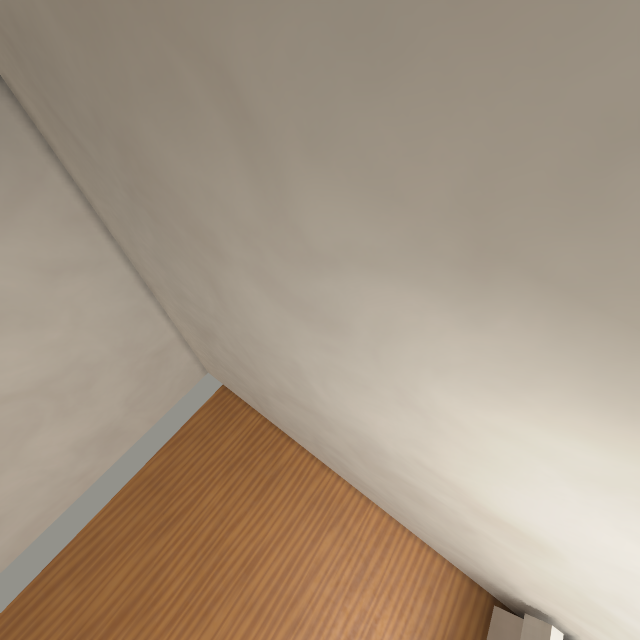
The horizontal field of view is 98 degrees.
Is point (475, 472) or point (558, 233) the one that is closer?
point (558, 233)

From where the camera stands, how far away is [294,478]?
2.129 metres

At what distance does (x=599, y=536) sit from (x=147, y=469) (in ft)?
8.450

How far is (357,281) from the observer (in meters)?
0.529

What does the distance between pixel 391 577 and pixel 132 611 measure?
1.633 m

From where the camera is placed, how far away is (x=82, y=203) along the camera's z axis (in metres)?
1.187

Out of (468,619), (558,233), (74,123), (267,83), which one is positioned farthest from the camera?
(468,619)

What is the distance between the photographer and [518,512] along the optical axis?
2.562 ft

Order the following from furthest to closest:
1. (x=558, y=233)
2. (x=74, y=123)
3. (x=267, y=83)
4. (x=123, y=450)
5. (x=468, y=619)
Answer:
(x=123, y=450)
(x=468, y=619)
(x=74, y=123)
(x=267, y=83)
(x=558, y=233)

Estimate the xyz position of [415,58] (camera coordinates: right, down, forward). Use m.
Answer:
(0.093, -0.254, 0.267)

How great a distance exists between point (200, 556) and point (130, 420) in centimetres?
106.5

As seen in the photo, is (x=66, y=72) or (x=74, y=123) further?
(x=74, y=123)

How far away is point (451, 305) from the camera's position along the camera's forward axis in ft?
1.434

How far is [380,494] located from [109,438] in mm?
1932

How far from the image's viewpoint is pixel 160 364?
2044 mm

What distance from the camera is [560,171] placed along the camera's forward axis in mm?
260

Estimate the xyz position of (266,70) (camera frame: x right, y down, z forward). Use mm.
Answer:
(-70, -327, 360)

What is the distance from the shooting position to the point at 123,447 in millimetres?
2150

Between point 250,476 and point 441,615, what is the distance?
1.504 meters

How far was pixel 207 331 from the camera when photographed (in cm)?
152.2

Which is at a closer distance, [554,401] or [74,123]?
[554,401]

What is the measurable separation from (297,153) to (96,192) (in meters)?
1.082

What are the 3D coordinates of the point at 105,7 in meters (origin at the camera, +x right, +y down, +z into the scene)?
(-0.347, -0.506, 0.444)
